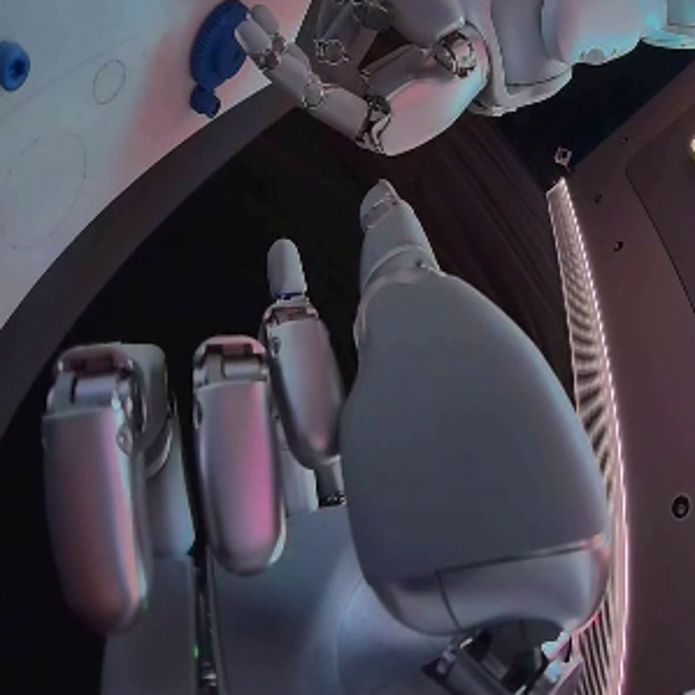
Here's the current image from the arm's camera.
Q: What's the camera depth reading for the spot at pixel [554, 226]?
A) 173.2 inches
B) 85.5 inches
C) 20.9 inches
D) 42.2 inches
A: B)
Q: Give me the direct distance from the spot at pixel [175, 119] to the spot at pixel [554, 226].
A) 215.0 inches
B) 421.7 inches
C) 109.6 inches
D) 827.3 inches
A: C)
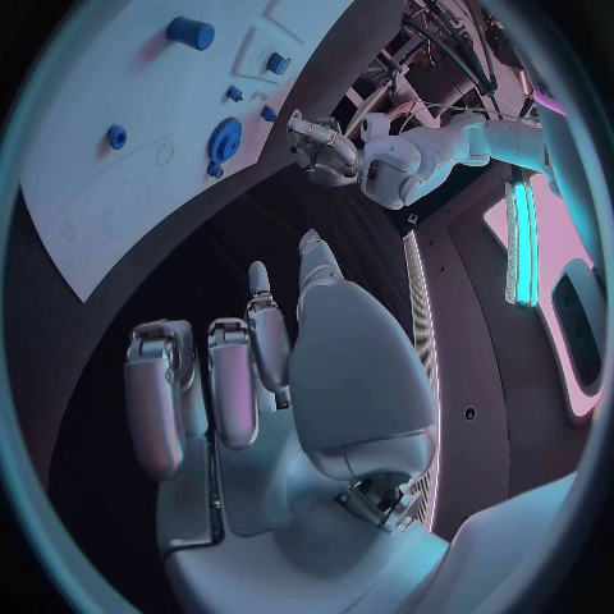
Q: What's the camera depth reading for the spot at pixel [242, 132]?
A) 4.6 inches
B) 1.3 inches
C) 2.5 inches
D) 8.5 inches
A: D)
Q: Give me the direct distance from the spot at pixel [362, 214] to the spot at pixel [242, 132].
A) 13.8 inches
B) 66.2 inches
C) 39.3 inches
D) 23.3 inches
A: B)
